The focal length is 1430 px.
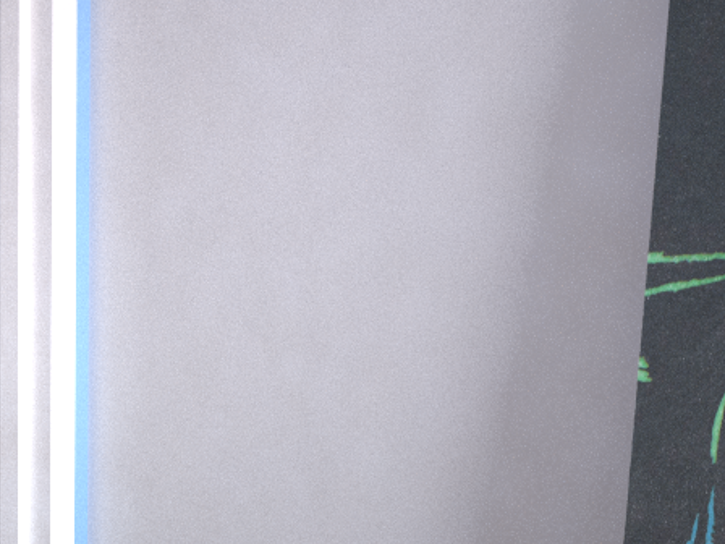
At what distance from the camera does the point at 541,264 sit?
6.50ft

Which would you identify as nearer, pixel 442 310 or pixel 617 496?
pixel 617 496

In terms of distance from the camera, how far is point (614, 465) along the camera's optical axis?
191 cm

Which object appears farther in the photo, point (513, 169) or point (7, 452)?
point (7, 452)

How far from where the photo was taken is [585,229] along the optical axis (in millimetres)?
1934

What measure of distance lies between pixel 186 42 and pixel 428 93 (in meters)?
0.56

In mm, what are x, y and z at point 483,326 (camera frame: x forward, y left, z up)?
(2051, -168, -77)

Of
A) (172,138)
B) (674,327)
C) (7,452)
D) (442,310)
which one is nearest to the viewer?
(674,327)

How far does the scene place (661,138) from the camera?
1.71 metres

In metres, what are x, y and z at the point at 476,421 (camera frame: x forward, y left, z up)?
(2.06, -0.16, -0.21)

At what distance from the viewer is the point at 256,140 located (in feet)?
7.76

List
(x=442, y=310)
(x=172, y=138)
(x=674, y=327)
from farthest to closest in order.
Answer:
(x=172, y=138) → (x=442, y=310) → (x=674, y=327)

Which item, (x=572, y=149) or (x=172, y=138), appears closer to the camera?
(x=572, y=149)

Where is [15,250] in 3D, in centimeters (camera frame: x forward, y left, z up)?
(265, 65, 4)

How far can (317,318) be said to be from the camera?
2.27 m

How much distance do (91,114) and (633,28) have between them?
1166mm

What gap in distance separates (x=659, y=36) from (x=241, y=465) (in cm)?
101

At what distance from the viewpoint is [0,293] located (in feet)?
8.80

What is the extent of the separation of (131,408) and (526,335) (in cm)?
90

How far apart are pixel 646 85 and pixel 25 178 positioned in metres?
1.26

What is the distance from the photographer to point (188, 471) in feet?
8.21

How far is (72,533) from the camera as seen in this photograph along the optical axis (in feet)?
8.77

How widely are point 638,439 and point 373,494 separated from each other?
604mm
